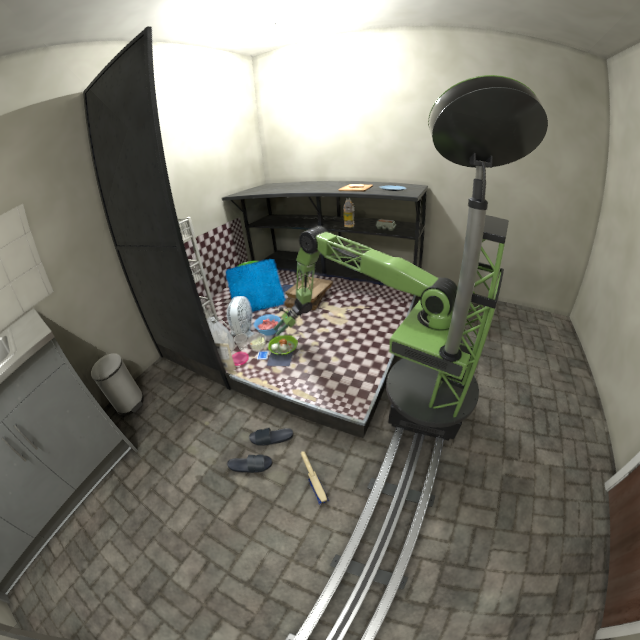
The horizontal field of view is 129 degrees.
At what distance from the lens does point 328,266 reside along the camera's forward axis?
108.22 inches

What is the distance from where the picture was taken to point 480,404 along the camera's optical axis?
58.16 inches

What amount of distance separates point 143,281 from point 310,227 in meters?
1.462

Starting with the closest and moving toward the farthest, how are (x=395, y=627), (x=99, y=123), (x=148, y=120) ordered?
1. (x=395, y=627)
2. (x=148, y=120)
3. (x=99, y=123)

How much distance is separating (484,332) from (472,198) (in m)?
0.469

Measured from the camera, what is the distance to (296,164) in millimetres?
2566

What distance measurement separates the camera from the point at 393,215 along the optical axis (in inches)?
96.67

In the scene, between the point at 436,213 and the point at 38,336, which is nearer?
the point at 38,336

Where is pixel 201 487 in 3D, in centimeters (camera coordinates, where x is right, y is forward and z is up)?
(-60.4, 118.7, -85.3)

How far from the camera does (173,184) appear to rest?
6.006 feet

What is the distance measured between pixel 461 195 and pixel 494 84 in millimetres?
1993

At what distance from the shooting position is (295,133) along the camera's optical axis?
2.372 m

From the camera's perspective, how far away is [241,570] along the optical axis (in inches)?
33.18

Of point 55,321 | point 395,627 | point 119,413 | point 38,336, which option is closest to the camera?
point 395,627

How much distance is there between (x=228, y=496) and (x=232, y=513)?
0.096 metres

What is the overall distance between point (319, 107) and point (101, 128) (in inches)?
74.21

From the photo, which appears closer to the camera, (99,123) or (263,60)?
(99,123)

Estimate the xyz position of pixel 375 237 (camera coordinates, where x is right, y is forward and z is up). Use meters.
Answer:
(0.542, 2.661, 0.806)

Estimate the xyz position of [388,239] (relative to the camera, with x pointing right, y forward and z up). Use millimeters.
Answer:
(660, 2612, 776)

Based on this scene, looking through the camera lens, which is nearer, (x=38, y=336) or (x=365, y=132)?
(x=38, y=336)

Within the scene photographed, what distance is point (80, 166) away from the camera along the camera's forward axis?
1.122 metres

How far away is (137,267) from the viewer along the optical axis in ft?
5.007

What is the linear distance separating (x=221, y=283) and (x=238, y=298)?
2.683 feet
